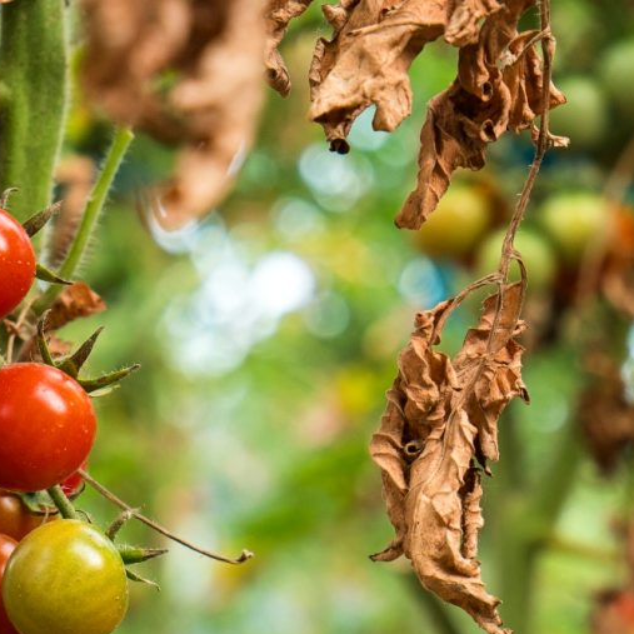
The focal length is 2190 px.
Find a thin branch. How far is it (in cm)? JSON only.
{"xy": [159, 527], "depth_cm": 59.8}
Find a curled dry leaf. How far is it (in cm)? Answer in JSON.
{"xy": [448, 449], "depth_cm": 58.5}
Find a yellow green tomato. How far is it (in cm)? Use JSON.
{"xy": [65, 585], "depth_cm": 57.8}
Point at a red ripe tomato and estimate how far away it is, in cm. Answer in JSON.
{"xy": [29, 427], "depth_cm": 57.6}
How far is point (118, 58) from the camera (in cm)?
48.5
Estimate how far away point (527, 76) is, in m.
0.58
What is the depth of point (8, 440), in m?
0.57
